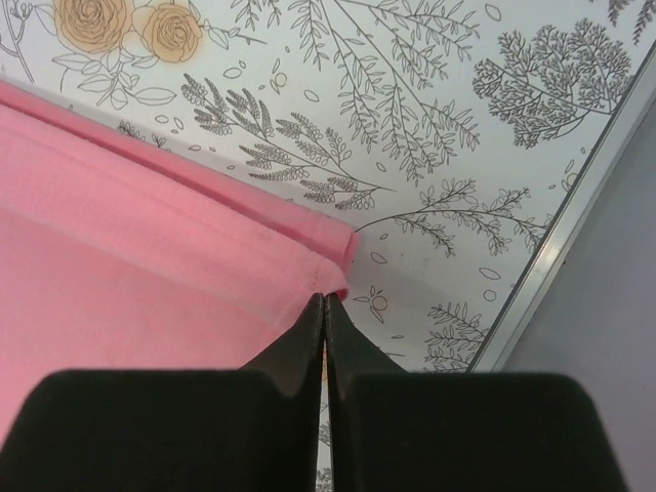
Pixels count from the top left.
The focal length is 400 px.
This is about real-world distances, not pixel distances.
**Question:** Point (158, 17) is how far from point (454, 152)? Tell me briefly.
**Answer:** 15.5 cm or so.

**Question:** Roughly how far is point (522, 316) from point (559, 142) in the actual scene? Tell me briefly.
**Answer:** About 8.6 cm apart.

**Question:** How far back from the lens is point (559, 142)? Tell me briefly.
**Answer:** About 18.7 cm.

